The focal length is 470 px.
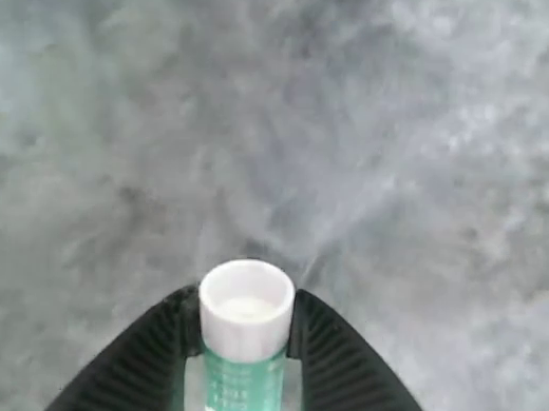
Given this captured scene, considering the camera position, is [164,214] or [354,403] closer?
[354,403]

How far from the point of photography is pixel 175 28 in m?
0.114

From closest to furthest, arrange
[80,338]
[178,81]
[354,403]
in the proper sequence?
[354,403], [178,81], [80,338]

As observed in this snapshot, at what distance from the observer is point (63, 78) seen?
0.121m

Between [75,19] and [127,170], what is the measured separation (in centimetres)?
3.9

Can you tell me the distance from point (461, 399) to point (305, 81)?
0.426 ft

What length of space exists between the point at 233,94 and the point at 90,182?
0.049 metres

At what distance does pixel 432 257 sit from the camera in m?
0.142

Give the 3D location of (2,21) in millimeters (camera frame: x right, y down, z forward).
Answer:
(-64, -44, 114)

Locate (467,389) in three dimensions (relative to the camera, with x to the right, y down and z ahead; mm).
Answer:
(69, 66, 169)

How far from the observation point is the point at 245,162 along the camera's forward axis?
12.9 centimetres

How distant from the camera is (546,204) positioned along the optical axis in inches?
5.25

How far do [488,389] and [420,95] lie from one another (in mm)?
113

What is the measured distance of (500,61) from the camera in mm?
114

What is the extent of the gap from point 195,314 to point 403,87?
0.076 meters

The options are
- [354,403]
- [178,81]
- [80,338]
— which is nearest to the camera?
[354,403]

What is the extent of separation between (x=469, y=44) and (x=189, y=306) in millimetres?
91

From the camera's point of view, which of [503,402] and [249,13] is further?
[503,402]

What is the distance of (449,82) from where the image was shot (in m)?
0.117

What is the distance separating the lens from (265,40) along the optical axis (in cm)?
11.4

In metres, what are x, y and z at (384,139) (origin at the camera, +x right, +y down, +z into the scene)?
(0.029, -0.017, 0.124)

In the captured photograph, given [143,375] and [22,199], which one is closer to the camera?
[143,375]

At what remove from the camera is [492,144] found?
0.124 meters
